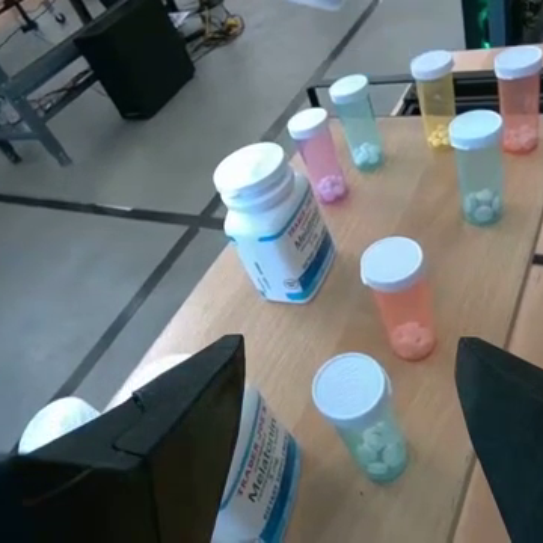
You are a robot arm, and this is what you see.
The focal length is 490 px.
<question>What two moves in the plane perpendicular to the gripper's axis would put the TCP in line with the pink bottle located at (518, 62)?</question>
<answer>0.107 meters right, then 0.075 meters up</answer>
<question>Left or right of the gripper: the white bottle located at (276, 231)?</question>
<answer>left</answer>
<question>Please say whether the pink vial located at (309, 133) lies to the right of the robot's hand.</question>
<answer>no</answer>
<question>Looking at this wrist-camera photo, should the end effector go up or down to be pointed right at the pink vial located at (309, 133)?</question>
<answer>up</answer>
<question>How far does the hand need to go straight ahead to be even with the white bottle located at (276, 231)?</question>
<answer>approx. 0.144 meters</answer>
